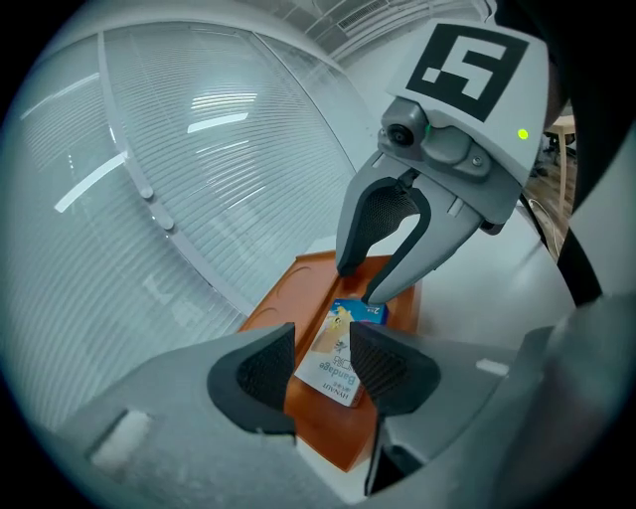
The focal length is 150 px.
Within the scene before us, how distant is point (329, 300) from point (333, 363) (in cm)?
8.8

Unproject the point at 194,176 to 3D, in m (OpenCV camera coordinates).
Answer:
(-0.360, -0.218, 0.329)

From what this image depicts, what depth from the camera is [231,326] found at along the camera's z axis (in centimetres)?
35.5

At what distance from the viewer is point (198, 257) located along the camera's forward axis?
30.4cm

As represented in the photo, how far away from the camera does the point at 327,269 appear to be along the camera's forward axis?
25.9cm

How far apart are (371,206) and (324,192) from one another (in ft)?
2.20

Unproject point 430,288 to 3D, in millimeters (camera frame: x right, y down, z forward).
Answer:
(167, 55, 191)

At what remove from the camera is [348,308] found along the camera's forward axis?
19.5 cm

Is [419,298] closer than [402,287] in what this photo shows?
No

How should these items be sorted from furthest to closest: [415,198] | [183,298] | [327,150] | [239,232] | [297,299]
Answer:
[327,150] → [239,232] → [183,298] → [297,299] → [415,198]

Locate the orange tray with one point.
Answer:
[307,424]

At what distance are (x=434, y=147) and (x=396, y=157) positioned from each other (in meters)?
0.03

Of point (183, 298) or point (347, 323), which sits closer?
point (347, 323)

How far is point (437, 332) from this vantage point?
0.14 m

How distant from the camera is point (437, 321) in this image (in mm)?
149

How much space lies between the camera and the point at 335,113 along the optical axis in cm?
95.6

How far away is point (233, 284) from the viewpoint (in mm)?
380
